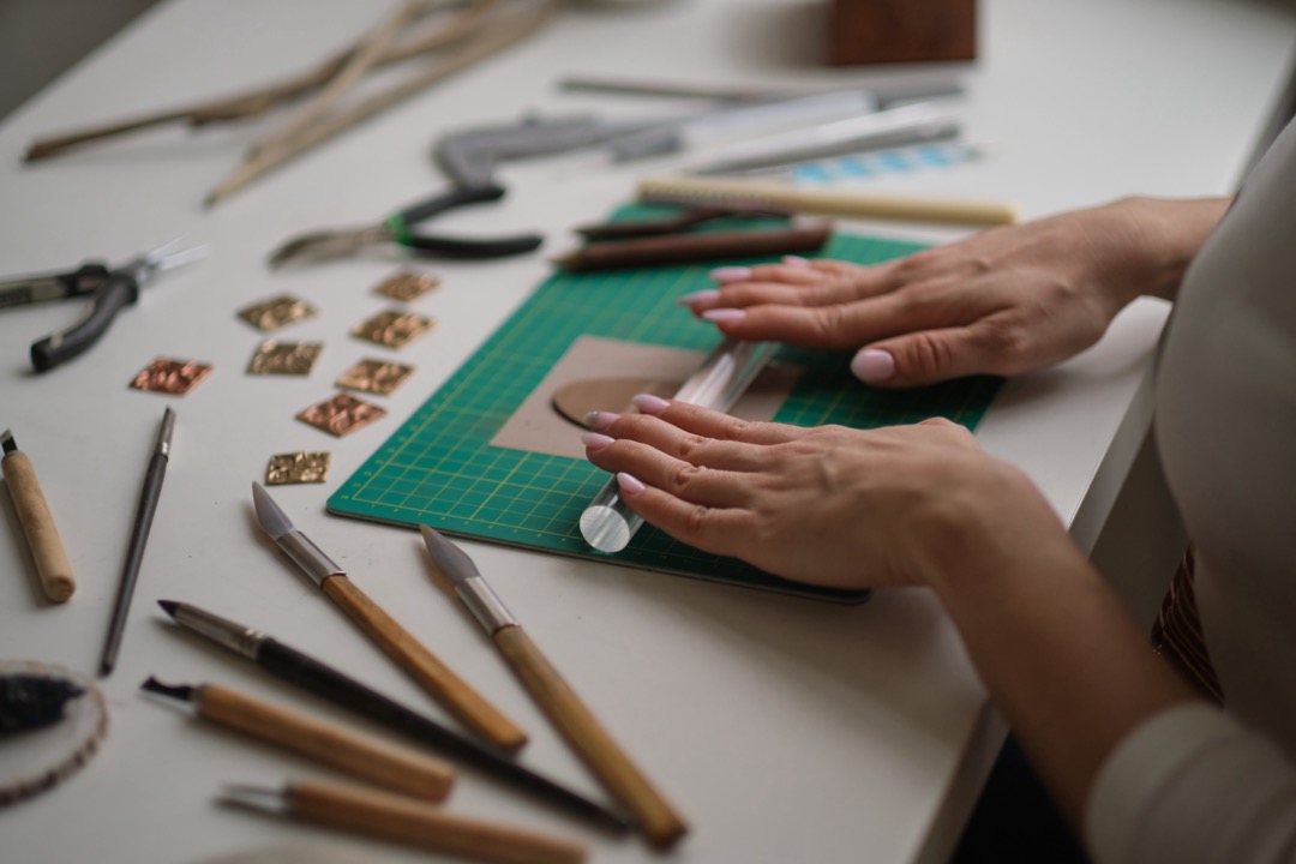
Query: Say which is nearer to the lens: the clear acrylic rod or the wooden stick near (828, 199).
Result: That's the clear acrylic rod.
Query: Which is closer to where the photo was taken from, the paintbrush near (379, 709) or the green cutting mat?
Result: That's the paintbrush.
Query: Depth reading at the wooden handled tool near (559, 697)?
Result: It's roughly 0.685 m from the lens.
